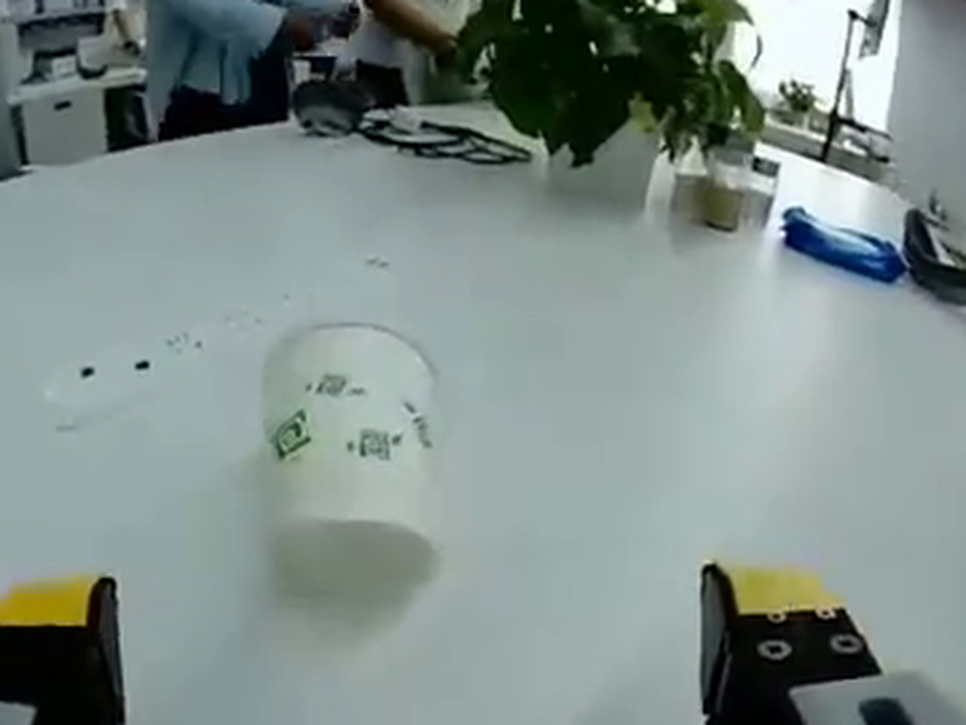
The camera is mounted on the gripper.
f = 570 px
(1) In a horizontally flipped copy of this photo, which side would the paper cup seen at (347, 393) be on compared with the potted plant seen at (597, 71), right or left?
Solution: right
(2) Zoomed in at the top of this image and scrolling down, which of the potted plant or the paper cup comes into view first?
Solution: the potted plant
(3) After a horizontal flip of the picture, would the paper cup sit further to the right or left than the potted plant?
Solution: right
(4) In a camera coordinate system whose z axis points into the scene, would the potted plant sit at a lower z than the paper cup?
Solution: no
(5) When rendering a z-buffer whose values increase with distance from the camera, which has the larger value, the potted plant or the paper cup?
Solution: the potted plant
